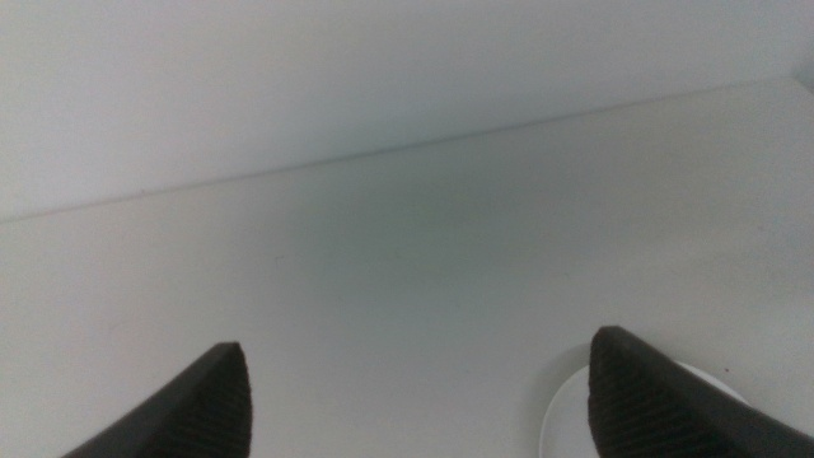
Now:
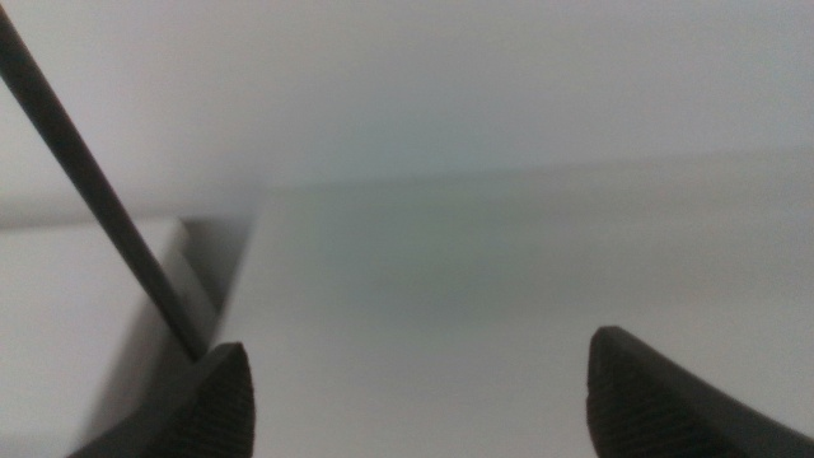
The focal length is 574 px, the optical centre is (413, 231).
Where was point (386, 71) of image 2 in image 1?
[108, 104]
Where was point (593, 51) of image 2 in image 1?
[328, 77]
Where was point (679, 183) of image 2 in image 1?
[422, 193]
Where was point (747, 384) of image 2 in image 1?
[477, 380]
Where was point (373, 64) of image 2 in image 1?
[91, 97]
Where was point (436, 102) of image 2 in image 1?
[174, 132]
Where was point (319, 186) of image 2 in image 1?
[52, 227]
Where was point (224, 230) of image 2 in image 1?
out of view
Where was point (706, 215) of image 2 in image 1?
[444, 223]
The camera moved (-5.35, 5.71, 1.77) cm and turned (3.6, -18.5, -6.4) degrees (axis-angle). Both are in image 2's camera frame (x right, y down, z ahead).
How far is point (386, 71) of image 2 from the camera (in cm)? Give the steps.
In image 1: (108, 104)
Lens distortion: small
With the camera's turn undone = (108, 104) rotated by (-3.6, 18.5, 6.4) degrees = (331, 133)
Parallax in y = 133 − 71 = 62 px
Pixels from centre = 133 − 231 = -98 px
Depth = (focal length × move down − pixels from centre × move ahead) ÷ parallax = (574 × 5.71 − (-98) × 1.77) ÷ 62 = (3277.54 − (-173.46)) ÷ 62 = 3451 ÷ 62 = 55.7 cm
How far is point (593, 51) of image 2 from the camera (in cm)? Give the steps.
In image 1: (328, 77)
Lens distortion: small
With the camera's turn undone = (328, 77) rotated by (-3.6, 18.5, 6.4) degrees = (530, 116)
Parallax in y = 116 − 51 = 65 px
Pixels from centre = 116 − 231 = -115 px
Depth = (focal length × move down − pixels from centre × move ahead) ÷ parallax = (574 × 5.71 − (-115) × 1.77) ÷ 65 = (3277.54 − (-203.55)) ÷ 65 = 3481.09 ÷ 65 = 53.6 cm
